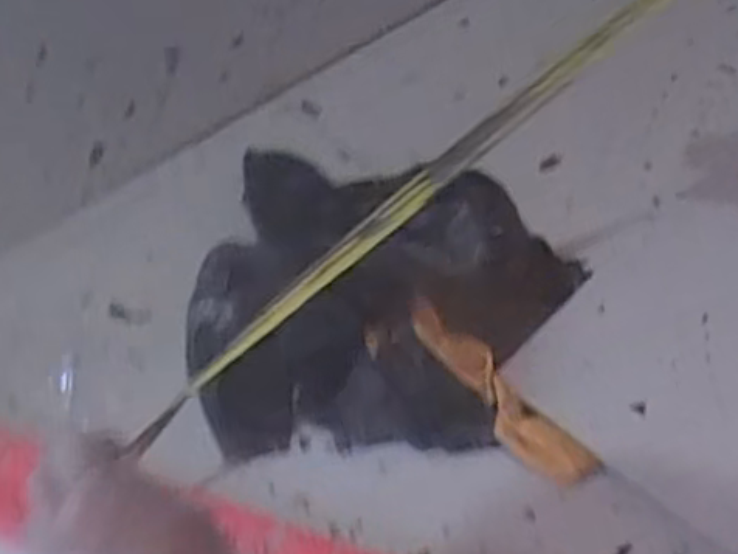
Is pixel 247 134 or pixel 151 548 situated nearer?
pixel 151 548

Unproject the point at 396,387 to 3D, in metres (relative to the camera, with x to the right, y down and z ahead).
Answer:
(0.018, 0.070, 0.642)

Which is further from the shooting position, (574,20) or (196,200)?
(574,20)

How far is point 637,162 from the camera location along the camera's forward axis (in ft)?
2.628

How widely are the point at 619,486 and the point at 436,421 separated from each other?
0.395 ft

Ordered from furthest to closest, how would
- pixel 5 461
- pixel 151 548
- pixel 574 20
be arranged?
pixel 574 20
pixel 5 461
pixel 151 548

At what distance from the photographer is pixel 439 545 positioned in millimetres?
599

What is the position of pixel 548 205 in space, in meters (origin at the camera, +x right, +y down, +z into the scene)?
(0.137, -0.055, 0.755)

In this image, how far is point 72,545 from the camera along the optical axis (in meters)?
0.420

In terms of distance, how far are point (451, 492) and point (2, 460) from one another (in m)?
0.276

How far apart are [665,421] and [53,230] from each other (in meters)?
0.470

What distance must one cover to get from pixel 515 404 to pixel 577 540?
9.1 cm

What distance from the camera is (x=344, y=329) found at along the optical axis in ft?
2.153

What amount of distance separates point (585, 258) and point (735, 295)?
0.359 ft

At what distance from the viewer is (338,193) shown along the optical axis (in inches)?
29.91

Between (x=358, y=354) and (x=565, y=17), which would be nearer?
(x=358, y=354)

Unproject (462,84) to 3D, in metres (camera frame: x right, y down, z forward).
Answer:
(0.082, -0.169, 0.864)

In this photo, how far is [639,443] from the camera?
0.627 m

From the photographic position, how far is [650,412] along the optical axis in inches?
25.03

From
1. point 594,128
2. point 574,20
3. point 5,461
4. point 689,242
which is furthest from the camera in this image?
point 574,20

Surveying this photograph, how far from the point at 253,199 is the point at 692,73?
1.339ft

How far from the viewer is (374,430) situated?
64.1cm

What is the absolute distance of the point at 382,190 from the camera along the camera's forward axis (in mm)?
759
